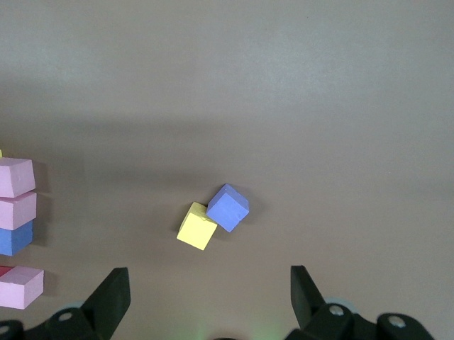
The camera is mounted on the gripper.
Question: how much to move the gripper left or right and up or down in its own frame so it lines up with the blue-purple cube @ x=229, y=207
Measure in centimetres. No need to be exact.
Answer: right: 2, down: 5

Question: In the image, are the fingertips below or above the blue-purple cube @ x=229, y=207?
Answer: below

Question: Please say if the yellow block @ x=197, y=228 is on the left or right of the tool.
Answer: left

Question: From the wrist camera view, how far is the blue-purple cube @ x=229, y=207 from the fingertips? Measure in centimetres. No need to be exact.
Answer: 35

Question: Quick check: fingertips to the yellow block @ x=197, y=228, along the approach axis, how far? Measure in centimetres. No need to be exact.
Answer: 36

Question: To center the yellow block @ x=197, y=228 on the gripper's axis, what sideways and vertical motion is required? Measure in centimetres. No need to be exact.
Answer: left: 5, down: 9

